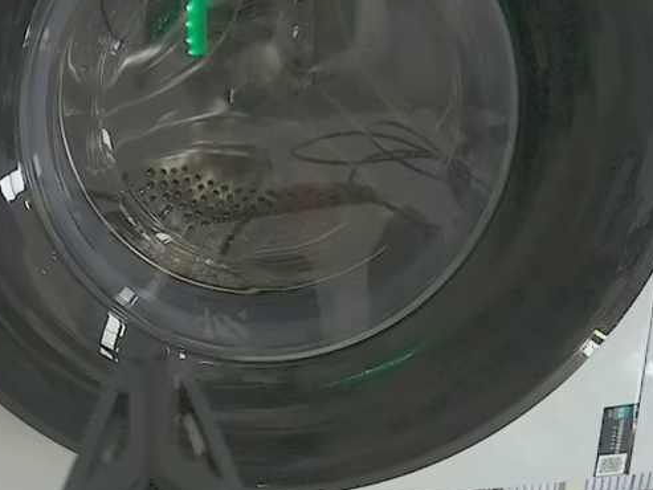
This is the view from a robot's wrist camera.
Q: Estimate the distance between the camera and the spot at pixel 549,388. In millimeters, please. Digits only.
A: 421
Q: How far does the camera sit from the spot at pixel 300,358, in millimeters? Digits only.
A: 423
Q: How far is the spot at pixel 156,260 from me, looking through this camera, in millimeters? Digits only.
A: 421
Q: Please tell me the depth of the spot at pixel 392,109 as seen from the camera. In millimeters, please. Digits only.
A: 389
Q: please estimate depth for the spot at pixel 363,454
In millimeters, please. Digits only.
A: 427
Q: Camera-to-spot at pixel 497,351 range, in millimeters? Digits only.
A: 413
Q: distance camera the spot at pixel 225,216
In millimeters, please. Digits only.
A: 415
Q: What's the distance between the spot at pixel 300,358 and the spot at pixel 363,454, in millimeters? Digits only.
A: 73
